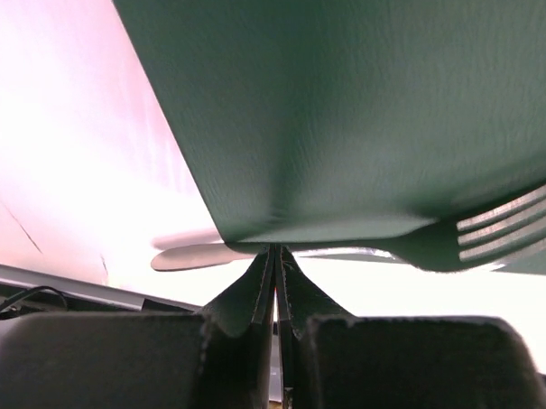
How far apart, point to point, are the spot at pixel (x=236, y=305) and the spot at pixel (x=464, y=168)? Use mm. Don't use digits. eighty millimetres
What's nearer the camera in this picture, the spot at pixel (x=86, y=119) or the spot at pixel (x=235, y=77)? the spot at pixel (x=235, y=77)
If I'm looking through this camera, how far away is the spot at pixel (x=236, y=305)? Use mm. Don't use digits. eighty-three millimetres
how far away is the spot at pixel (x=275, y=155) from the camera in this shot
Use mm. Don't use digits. one hundred sixteen millimetres
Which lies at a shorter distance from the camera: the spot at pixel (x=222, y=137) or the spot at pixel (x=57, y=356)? the spot at pixel (x=57, y=356)
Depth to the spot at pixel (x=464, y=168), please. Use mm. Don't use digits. one hundred eight millimetres
